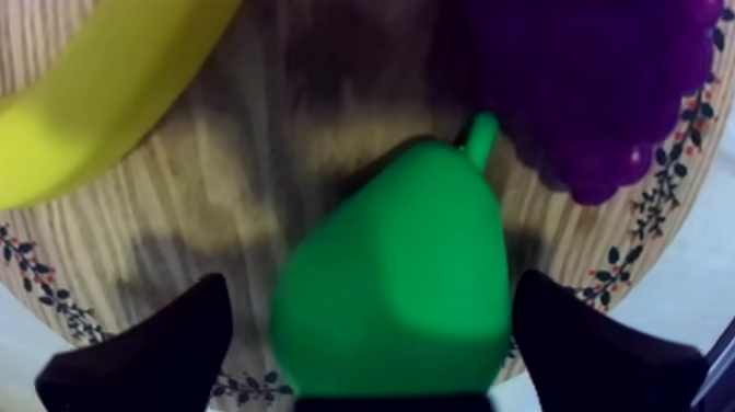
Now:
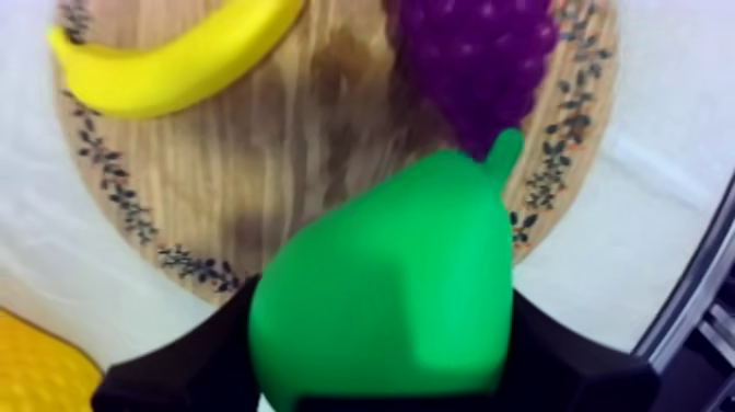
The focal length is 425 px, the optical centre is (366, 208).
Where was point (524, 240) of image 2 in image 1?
[624, 279]
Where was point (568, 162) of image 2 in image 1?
[683, 172]
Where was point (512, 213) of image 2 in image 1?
[612, 248]
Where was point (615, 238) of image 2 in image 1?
[713, 246]
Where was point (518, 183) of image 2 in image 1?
[623, 208]
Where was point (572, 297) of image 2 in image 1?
[661, 320]
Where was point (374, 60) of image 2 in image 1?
[396, 46]
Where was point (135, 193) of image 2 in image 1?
[68, 292]
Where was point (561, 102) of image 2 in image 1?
hidden
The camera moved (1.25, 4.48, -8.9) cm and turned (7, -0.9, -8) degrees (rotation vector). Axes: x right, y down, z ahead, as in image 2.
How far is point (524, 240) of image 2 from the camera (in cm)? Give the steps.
Match in image 1: (624, 279)
Lens distortion: too large to triangulate
Depth by eye ≈ 23.3 cm
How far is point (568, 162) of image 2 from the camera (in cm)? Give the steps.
Match in image 1: (683, 172)
Lens distortion: too large to triangulate
Depth by eye ≈ 21.7 cm
